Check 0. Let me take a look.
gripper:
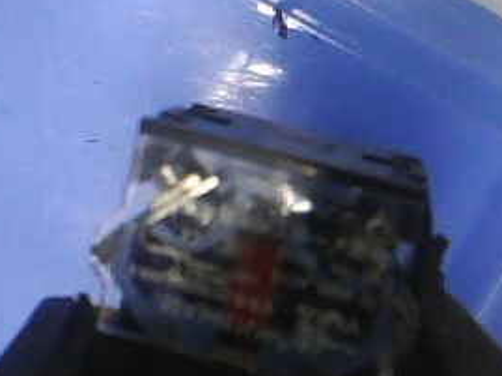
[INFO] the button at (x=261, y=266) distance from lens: 10.8 cm
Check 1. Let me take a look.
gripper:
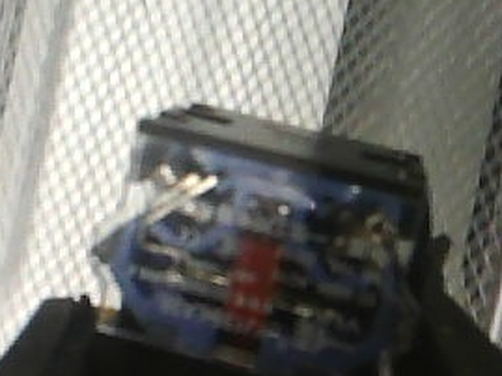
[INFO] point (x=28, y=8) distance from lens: 29.3 cm
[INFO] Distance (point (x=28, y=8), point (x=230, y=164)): 20.6 cm
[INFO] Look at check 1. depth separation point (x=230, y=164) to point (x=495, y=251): 12.2 cm
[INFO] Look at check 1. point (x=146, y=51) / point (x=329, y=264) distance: 20.0 cm
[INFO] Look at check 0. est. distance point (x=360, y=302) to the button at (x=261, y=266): 1.2 cm
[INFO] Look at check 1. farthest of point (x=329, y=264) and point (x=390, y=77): Point (x=390, y=77)
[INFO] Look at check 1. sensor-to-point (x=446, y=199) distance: 27.3 cm
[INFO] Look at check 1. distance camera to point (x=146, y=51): 29.4 cm
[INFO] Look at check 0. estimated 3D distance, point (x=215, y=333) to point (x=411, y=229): 2.6 cm
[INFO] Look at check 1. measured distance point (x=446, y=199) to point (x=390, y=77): 4.2 cm
